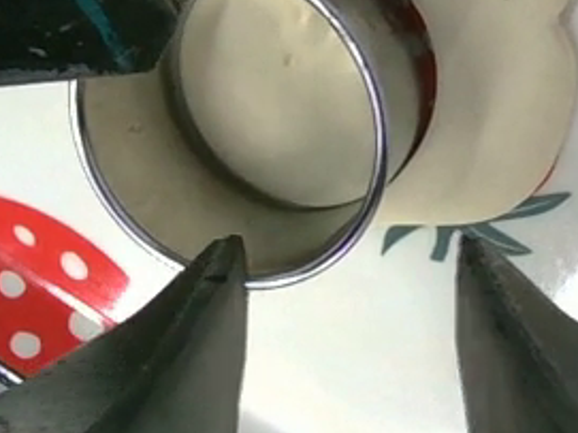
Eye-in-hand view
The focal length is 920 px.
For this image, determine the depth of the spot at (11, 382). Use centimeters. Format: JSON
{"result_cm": 23.7}
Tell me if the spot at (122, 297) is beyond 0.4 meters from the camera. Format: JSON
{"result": false}
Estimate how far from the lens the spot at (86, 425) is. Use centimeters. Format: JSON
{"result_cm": 7.8}
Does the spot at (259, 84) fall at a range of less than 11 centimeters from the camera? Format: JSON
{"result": false}
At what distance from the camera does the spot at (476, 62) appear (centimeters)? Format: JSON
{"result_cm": 16.6}
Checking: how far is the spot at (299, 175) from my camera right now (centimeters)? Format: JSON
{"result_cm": 19.6}
